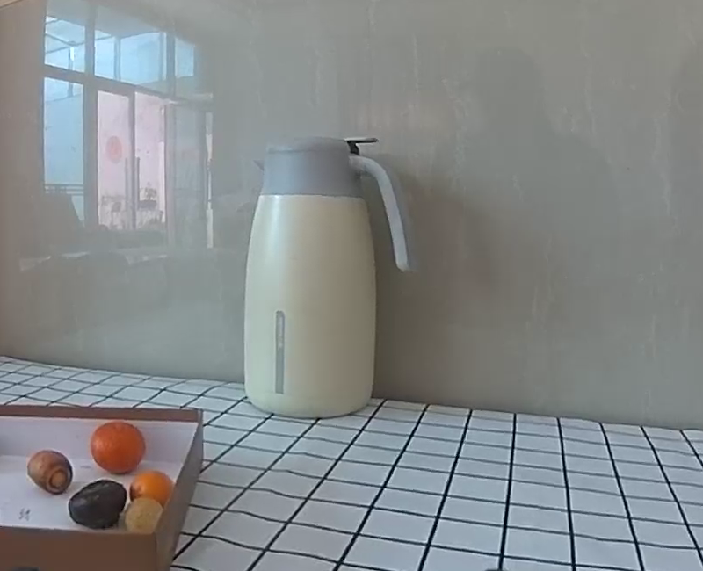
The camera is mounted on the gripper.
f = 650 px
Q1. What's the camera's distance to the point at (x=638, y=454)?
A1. Roughly 56.3 cm from the viewpoint.

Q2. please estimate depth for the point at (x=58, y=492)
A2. Its depth is about 42.3 cm.

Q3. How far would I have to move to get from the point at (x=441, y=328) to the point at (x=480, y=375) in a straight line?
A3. Around 6.6 cm, point to point.

